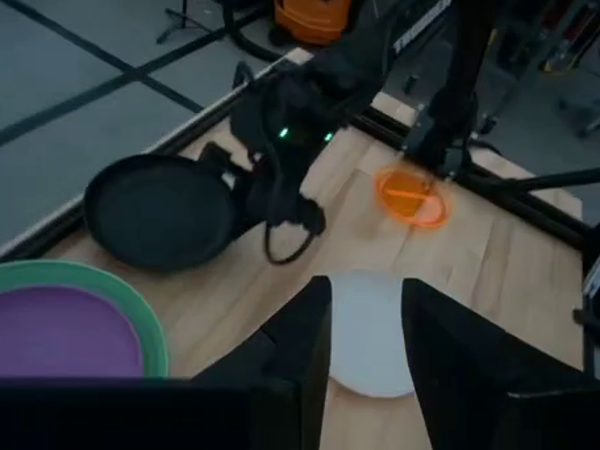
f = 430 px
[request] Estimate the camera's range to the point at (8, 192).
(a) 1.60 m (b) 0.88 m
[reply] (a) 1.60 m
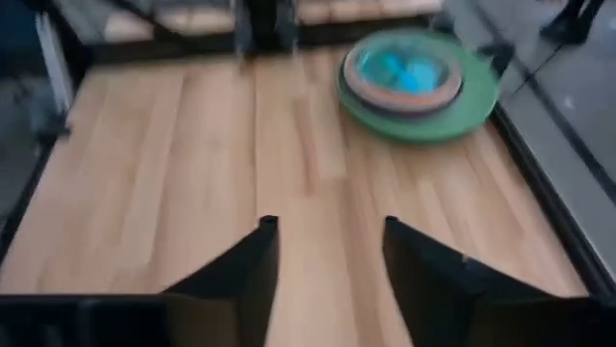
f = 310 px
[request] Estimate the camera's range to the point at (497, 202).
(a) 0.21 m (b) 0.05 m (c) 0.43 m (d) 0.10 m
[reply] (c) 0.43 m
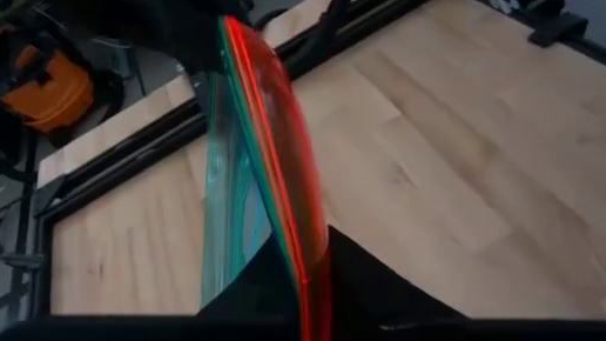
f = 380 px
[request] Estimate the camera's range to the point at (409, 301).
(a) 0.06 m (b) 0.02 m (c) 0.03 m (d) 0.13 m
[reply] (a) 0.06 m
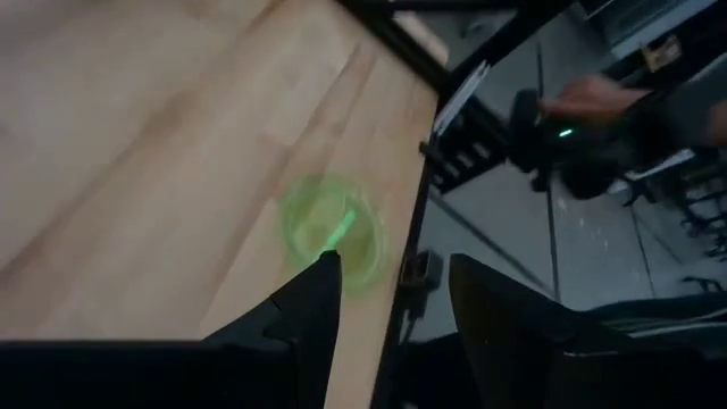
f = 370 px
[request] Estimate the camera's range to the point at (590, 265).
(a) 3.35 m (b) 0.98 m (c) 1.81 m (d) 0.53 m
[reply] (a) 3.35 m
